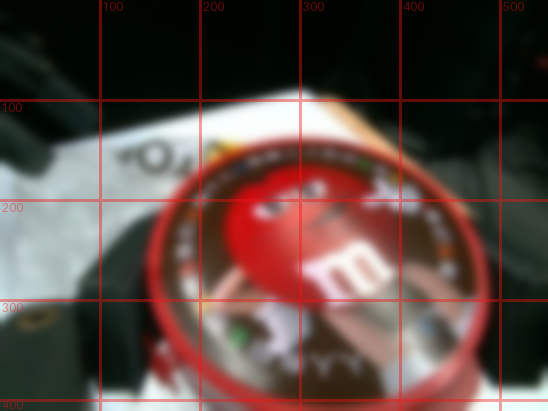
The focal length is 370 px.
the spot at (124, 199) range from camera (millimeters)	272
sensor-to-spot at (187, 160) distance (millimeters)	288
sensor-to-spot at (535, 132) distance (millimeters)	1789
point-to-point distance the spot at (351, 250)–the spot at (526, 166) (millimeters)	1905
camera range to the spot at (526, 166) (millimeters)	1624
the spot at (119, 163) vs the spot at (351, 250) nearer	spot at (351, 250)
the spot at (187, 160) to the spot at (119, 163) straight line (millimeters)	53
